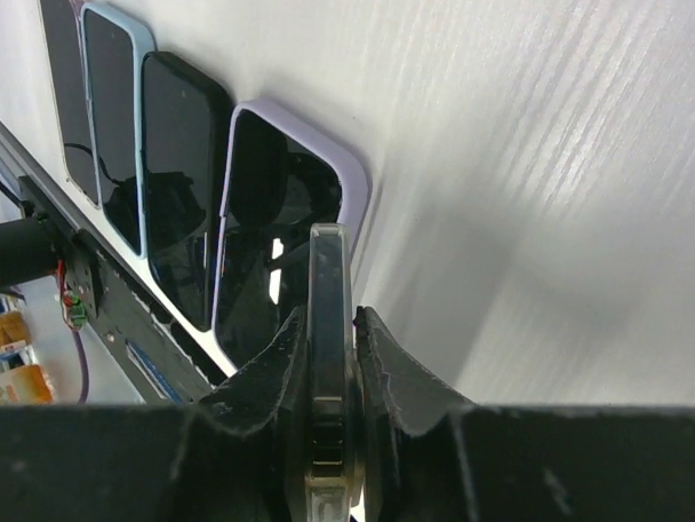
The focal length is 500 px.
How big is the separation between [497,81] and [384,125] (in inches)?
1.70

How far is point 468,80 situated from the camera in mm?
142

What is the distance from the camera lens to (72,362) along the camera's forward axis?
0.650 metres

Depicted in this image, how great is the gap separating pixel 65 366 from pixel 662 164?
76.8 cm

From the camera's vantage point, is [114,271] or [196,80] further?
[114,271]

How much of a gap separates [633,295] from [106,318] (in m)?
0.455

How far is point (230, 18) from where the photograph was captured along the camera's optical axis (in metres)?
0.209

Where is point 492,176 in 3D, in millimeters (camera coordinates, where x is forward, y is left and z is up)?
(145, -42, 25)

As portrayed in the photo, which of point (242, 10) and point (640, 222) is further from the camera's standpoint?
point (242, 10)

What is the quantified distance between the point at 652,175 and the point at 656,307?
0.108 ft

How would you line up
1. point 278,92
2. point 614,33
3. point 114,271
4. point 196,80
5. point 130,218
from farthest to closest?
1. point 114,271
2. point 130,218
3. point 196,80
4. point 278,92
5. point 614,33

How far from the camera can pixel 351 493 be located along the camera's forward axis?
0.110 meters

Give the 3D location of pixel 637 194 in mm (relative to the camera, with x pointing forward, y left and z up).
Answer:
(119, -70, 16)

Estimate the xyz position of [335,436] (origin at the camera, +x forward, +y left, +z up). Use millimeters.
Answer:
(107, 3, -38)

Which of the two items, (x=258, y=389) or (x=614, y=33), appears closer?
(x=258, y=389)

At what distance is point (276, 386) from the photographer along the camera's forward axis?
0.086m

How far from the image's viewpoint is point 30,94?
17.61 inches

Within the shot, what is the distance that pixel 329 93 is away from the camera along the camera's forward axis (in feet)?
0.594

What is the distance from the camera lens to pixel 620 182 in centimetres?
12.1

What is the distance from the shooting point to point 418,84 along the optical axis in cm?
15.3

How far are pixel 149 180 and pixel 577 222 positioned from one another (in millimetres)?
243

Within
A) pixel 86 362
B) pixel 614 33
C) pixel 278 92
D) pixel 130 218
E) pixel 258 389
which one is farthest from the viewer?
pixel 86 362

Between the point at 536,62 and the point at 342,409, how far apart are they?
0.324ft
